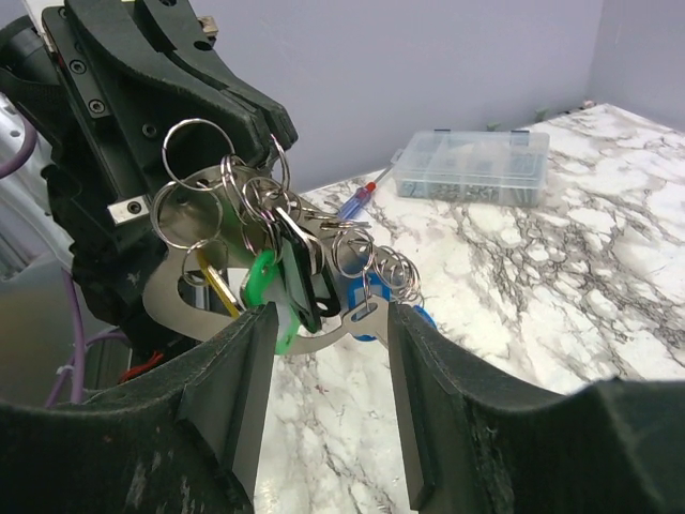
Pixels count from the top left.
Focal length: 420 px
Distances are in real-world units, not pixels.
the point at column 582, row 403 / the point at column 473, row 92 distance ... 0.787 m
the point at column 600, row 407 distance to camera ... 0.031 m
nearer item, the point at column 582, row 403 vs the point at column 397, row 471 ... the point at column 582, row 403
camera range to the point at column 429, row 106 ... 0.720 m
